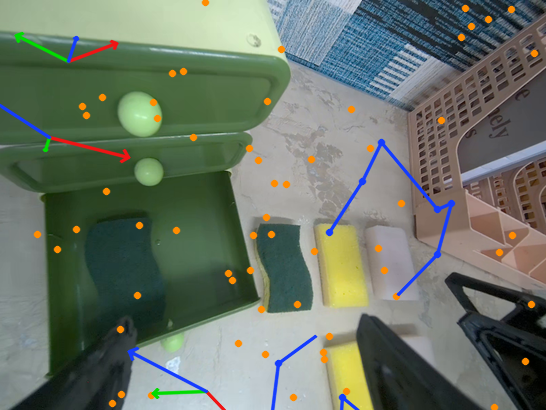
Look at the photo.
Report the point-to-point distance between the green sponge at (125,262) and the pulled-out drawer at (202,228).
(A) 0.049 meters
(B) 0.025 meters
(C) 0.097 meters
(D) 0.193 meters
(C)
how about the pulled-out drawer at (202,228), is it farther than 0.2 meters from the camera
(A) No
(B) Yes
(B)
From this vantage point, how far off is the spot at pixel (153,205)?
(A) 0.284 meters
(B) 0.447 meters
(A)
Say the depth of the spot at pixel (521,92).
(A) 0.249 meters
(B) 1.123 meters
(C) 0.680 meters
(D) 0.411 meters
(D)
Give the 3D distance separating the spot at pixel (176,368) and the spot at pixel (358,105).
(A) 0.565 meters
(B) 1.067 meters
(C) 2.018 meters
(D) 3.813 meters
(A)
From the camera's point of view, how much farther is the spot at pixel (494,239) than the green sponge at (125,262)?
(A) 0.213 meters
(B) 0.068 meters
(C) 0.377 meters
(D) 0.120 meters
(A)
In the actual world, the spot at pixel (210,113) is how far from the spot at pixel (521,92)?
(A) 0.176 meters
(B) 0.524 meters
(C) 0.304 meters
(B)
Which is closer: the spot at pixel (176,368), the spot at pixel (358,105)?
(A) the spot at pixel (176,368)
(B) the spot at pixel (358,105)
(A)
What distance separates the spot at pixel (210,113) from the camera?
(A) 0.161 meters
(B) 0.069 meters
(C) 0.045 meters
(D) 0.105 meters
(A)
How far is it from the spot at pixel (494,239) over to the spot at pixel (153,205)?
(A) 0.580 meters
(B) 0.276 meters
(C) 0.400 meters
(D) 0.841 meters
(A)
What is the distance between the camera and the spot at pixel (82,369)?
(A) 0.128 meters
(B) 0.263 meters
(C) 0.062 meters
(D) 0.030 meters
(C)
